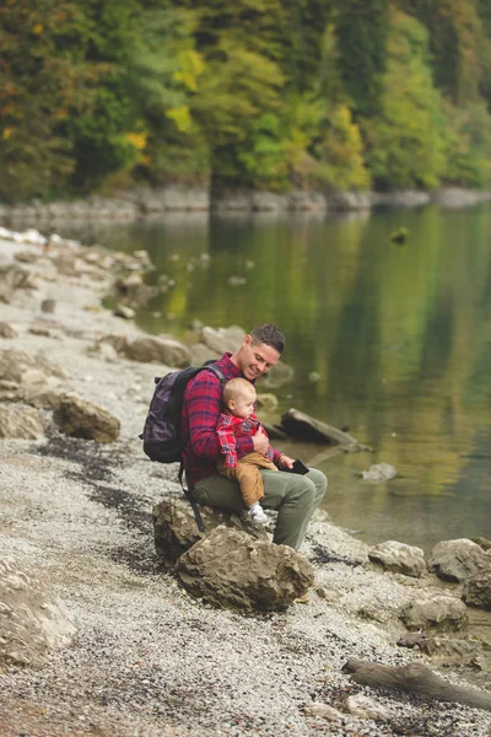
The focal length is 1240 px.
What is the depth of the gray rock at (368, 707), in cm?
564.1
